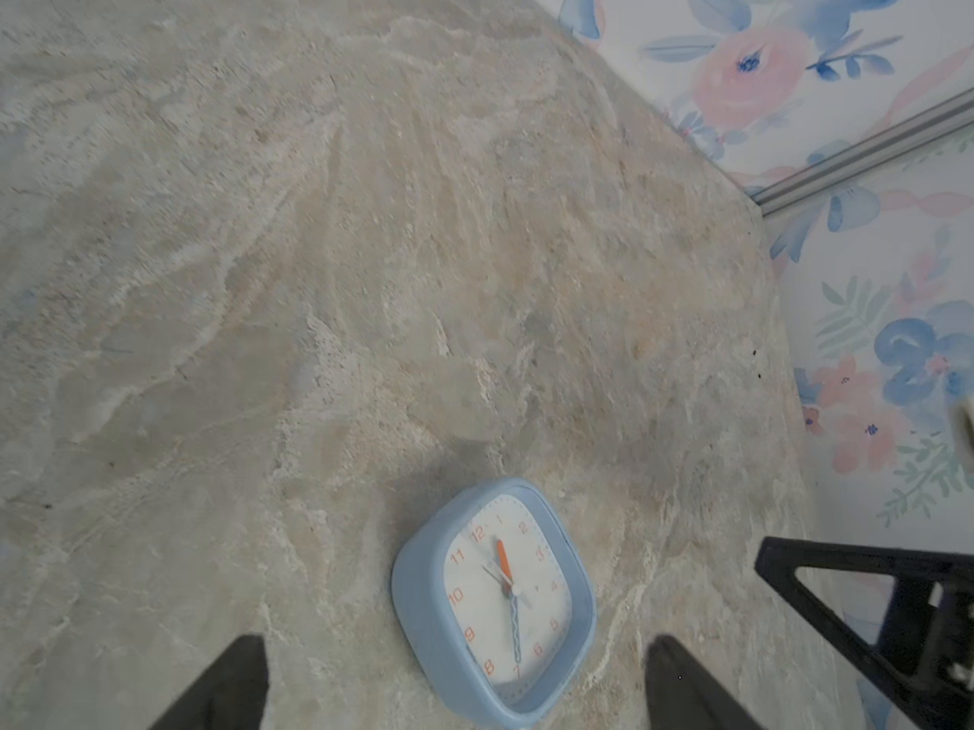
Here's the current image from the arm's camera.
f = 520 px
How far must you still advance to be level with the blue alarm?
A: 67 millimetres
B: 113 millimetres
C: 40 millimetres
D: 189 millimetres

B

How far must the arm move sideways so the gripper is aligned with the blue alarm?

16 millimetres to the right

